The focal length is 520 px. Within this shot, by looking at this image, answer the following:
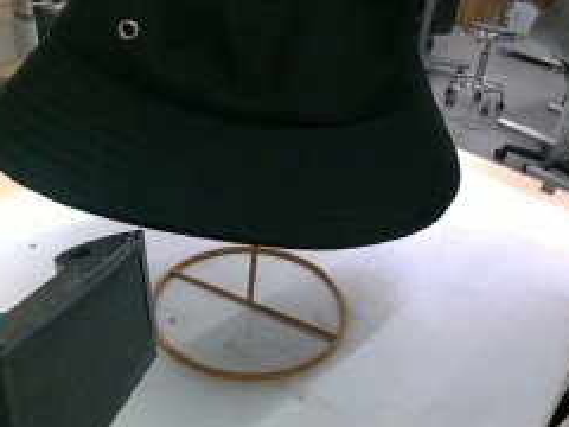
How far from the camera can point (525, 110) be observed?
3.173m

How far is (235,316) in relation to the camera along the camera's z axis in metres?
0.421

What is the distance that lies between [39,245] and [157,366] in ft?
0.613

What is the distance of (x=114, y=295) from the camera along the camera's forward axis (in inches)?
2.94

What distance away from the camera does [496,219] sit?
0.616 m

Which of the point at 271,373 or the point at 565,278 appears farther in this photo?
the point at 565,278

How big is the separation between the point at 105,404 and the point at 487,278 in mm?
487

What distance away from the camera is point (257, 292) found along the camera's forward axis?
1.471 ft

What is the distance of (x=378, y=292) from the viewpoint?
463mm

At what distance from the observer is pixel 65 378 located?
0.209 ft

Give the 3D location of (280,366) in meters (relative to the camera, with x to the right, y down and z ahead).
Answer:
(-0.002, 0.112, 0.378)

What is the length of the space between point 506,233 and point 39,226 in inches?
19.54

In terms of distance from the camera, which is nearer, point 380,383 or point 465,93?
point 380,383

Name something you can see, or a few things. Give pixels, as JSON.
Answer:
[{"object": "metal eyelet", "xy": [129, 29]}]

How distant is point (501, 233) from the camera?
0.585 metres

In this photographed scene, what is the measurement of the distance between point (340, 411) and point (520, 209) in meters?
0.429

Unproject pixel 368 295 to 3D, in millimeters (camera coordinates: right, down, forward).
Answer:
(77, 74, 460)

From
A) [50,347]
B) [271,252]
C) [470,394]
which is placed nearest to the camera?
[50,347]
